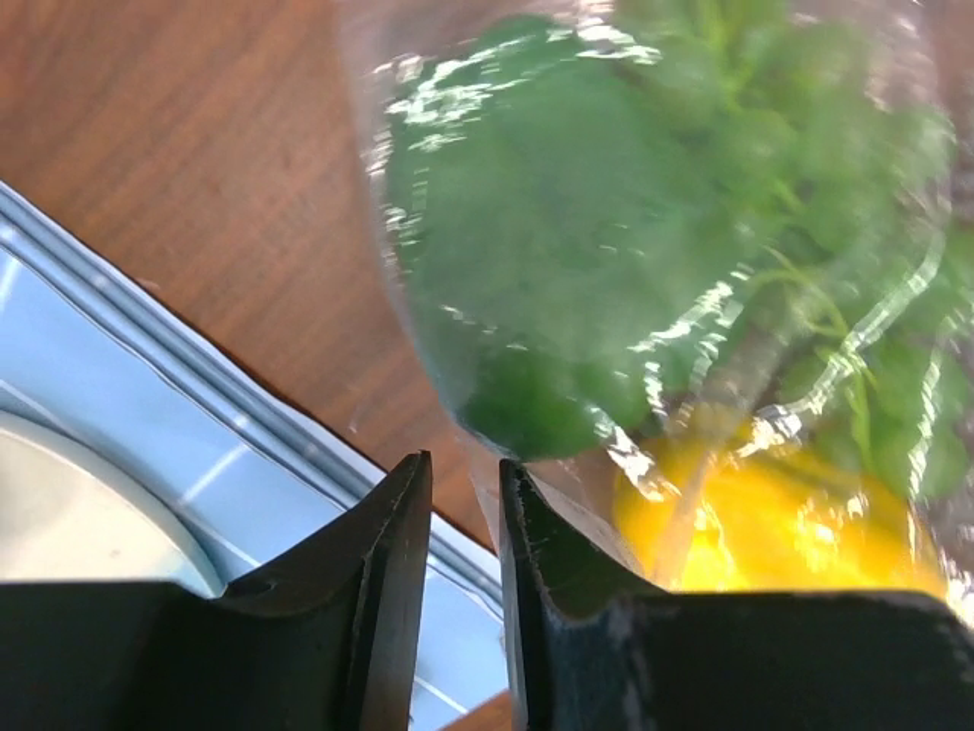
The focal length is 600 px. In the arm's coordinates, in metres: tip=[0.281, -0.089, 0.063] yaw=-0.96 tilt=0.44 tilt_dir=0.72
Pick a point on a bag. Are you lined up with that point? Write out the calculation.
Bag: pixel (677, 250)
Spot straight below the gripper: (474, 399)
Offset right in the image ≈ 0.057 m
Offset up in the image ≈ 0.047 m
Image right, in the arm's axes = (cos(yaw), sin(yaw)) = (cos(-0.96), sin(-0.96)) = (0.574, -0.819)
Image up, in the arm's axes = (-sin(yaw), cos(yaw)) = (0.819, 0.574)
Move = offset right * image right + offset up * image up = 0.057 * (0.574, -0.819) + 0.047 * (0.819, 0.574) = (0.071, -0.020) m
Target = tip + move = (0.281, -0.089) + (0.071, -0.020) = (0.352, -0.109) m
Length of the move = sqrt(0.071^2 + (-0.020)^2) = 0.074 m
Lined up (within 0.02 m)? 0.074 >= 0.02, so no
